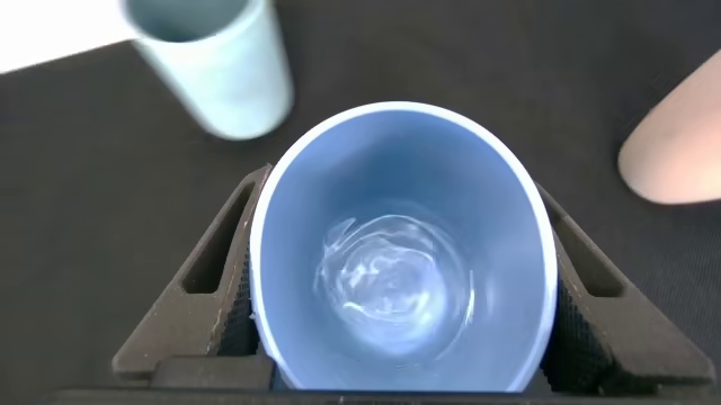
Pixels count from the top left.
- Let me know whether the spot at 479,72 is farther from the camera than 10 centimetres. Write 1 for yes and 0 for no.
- 1
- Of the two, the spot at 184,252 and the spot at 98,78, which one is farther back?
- The spot at 98,78.
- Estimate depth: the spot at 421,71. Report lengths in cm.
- 27.6 centimetres.
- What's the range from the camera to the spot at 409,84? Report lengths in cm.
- 27.3 centimetres.
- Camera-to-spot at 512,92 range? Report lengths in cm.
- 26.8 centimetres.
